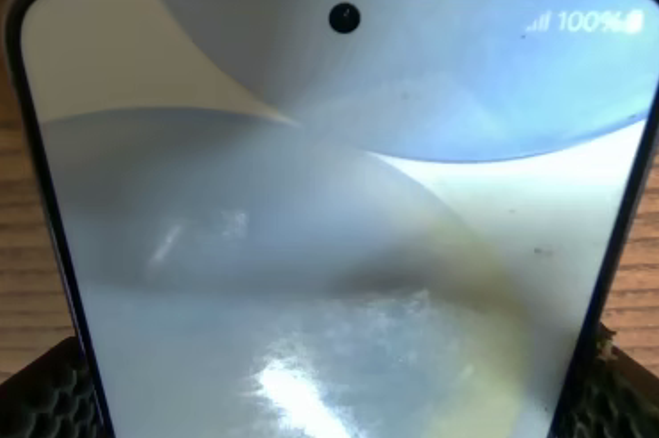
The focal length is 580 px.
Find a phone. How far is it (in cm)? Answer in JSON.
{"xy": [344, 139], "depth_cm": 6.9}
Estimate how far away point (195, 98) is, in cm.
6.7
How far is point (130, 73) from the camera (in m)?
0.07
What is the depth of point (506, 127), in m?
0.07
